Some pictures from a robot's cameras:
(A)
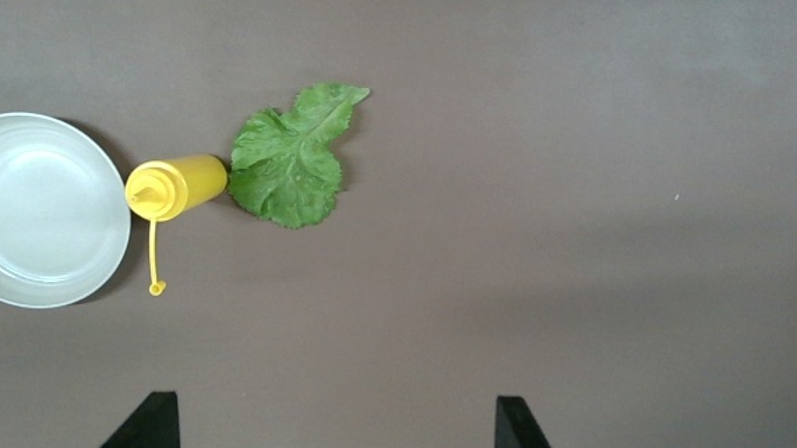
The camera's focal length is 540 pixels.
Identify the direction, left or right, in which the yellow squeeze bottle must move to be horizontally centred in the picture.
right
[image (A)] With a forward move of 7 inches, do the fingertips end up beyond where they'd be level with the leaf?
nope
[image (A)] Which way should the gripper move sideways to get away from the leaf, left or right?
right
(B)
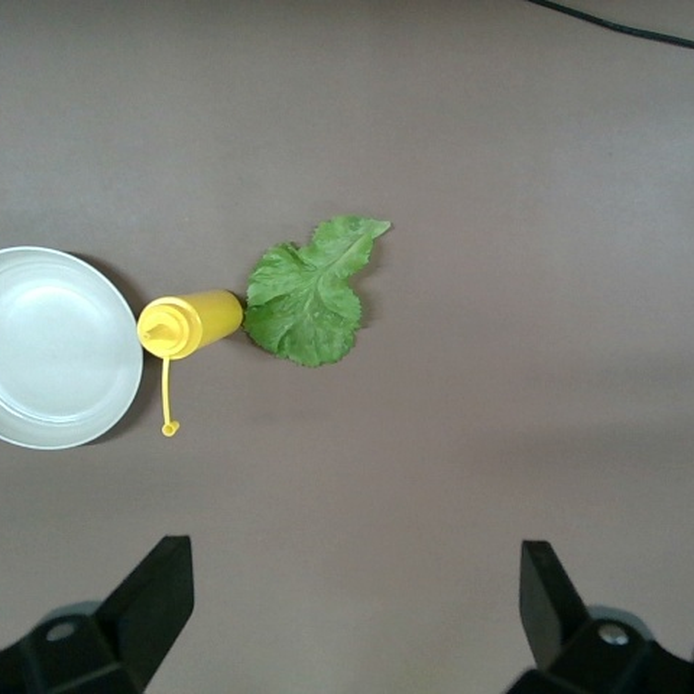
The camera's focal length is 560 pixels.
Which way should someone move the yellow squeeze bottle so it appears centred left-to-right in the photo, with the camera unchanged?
right
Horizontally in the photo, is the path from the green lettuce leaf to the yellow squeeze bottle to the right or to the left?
left
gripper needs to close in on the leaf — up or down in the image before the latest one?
up
